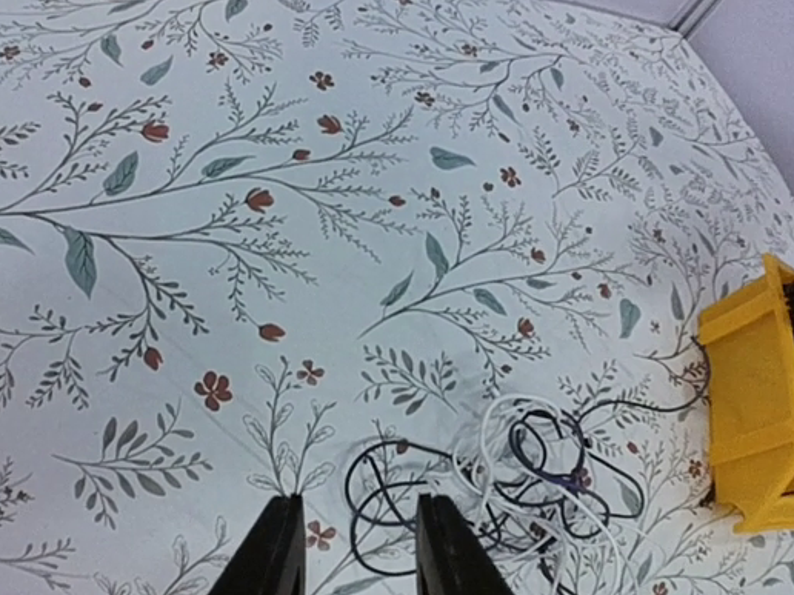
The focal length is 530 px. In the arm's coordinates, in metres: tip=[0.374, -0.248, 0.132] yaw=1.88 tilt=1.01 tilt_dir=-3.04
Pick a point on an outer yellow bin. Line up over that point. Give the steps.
Outer yellow bin: at (762, 457)
Spot straight below the gripper: (266, 520)
Offset right in the image ≈ 0.282 m
Offset up in the image ≈ 0.009 m
Image right, in the arm's axes = (cos(yaw), sin(yaw)) = (cos(1.88), sin(1.88)) = (-0.304, 0.953)
Image up, in the arm's axes = (-sin(yaw), cos(yaw)) = (-0.953, -0.304)
Move = offset right × image right + offset up × image up = 0.282 × (-0.304, 0.953) + 0.009 × (-0.953, -0.304) = (-0.094, 0.266) m
New position = tip + move = (0.374, -0.248) + (-0.094, 0.266) = (0.280, 0.018) m
Length of the move = √((-0.094)² + 0.266²) = 0.282 m
Already lined up (within 0.02 m)? 0.282 ≥ 0.02, so no
